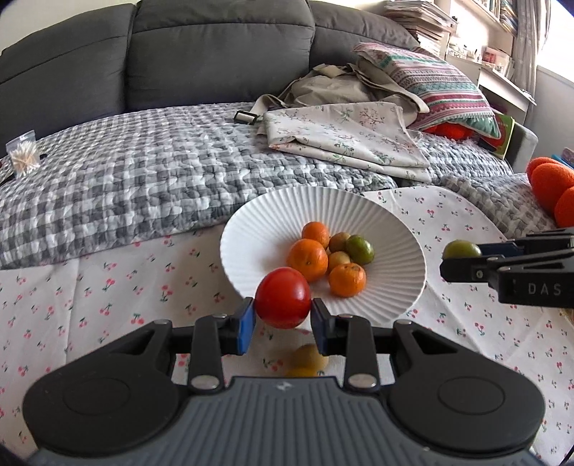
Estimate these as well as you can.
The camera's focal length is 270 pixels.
From the viewpoint of this photo, pixel column 174, row 84 is 62 centimeters away.
The camera depth at pixel column 130, row 307 is 23 centimeters.
Measured from the camera, the closer of pixel column 174, row 129 and pixel column 141, row 323 is pixel column 141, row 323.
In the depth comparison of pixel column 488, row 332 and pixel column 385, row 214, the closer one is pixel column 488, row 332.
